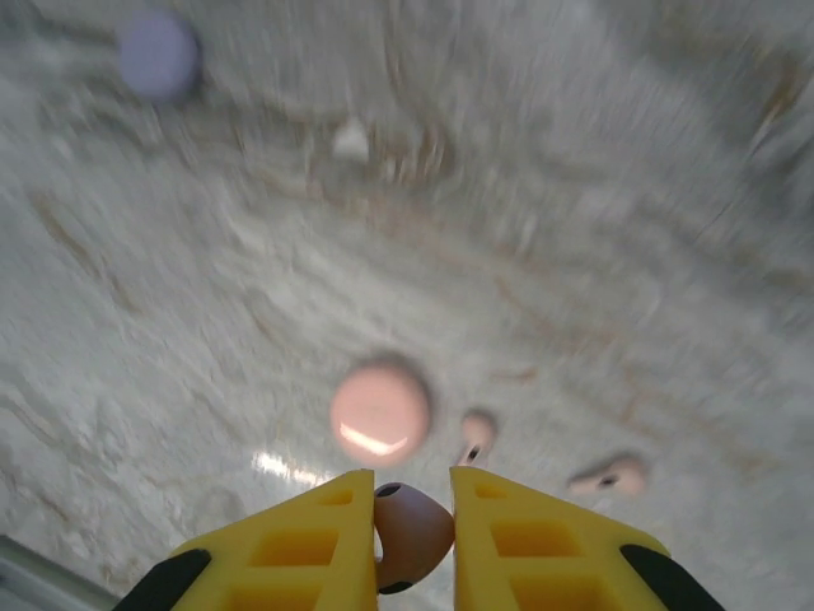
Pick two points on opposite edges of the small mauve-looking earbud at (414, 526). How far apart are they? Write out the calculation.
Actual span ≈ 1.6 cm
Edges: (412, 488), (417, 582)
Apparent span = √((417 − 412)² + (582 − 488)²) = 94 px
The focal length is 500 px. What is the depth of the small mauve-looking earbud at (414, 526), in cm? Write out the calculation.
Depth = focal length × actual span / apparent span = 500 × 1.6 / 94 = 8.5 cm
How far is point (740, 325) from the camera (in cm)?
21.4
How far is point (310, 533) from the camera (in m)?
0.071
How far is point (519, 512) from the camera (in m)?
0.072
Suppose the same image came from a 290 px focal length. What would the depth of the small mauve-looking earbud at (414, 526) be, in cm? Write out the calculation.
Depth = focal length × actual span / apparent span = 290 × 1.6 / 94 = 4.9 cm
